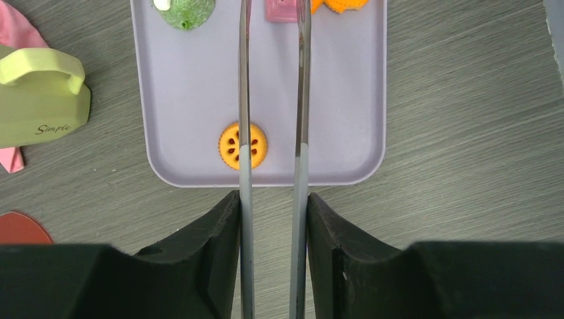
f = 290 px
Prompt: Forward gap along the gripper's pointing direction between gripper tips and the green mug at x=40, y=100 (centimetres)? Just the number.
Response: 9.7

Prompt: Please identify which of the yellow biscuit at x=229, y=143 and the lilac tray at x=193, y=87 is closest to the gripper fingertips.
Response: yellow biscuit

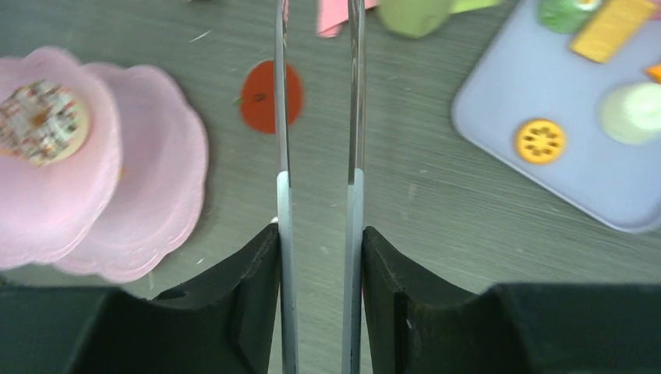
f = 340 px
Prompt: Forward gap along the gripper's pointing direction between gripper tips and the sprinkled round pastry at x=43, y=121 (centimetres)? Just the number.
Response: 14.6

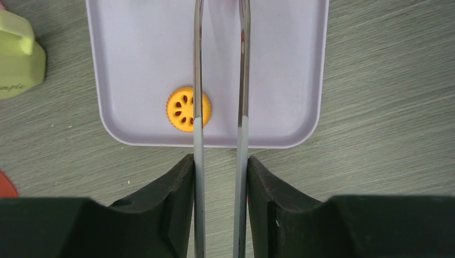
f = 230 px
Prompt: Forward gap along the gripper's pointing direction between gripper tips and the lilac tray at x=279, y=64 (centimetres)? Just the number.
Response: 11.1

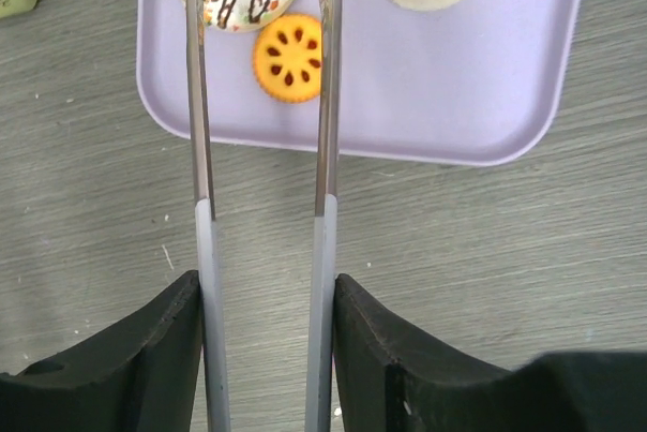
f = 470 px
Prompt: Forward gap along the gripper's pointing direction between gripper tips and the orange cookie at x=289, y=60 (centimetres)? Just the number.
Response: 14.3

